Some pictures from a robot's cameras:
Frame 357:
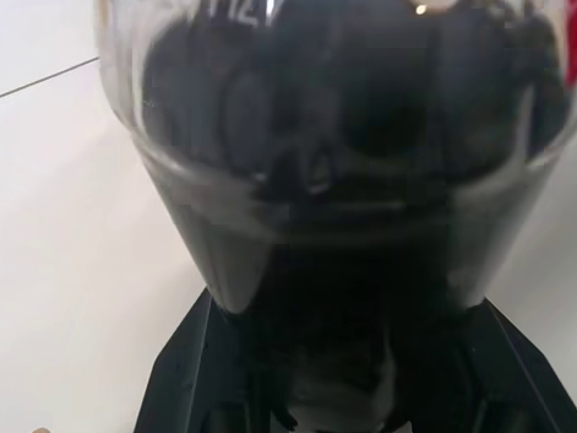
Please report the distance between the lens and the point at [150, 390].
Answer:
approximately 0.064 m
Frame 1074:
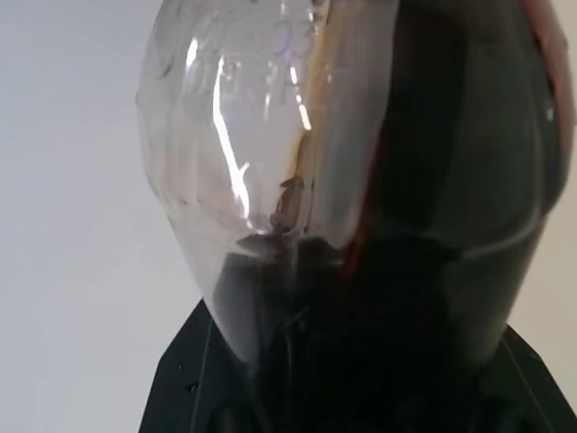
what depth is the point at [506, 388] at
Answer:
approximately 0.068 m
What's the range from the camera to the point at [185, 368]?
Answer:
approximately 0.069 m
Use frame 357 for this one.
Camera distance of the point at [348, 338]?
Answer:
approximately 0.063 m
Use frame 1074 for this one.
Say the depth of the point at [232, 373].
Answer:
approximately 0.068 m
